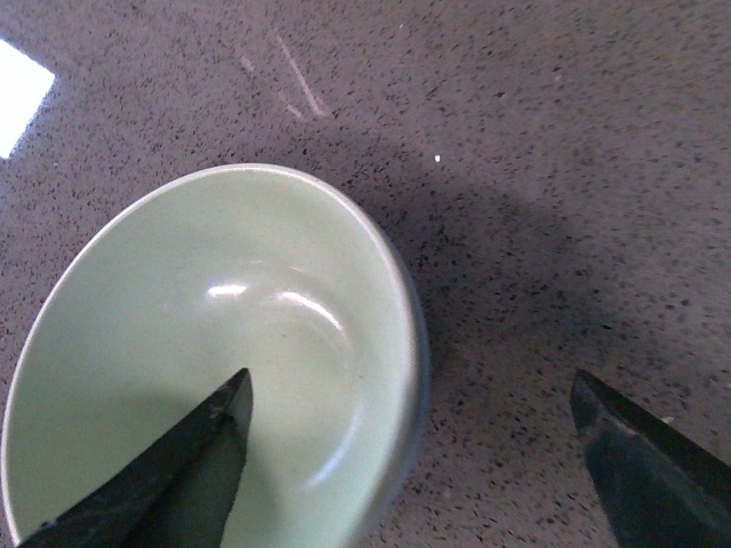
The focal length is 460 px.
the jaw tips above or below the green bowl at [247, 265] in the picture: Below
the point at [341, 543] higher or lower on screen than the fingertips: Lower
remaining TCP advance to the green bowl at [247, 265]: 0.091 m
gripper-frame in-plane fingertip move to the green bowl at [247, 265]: 0.058 m left / 0.020 m down
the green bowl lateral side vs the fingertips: Left
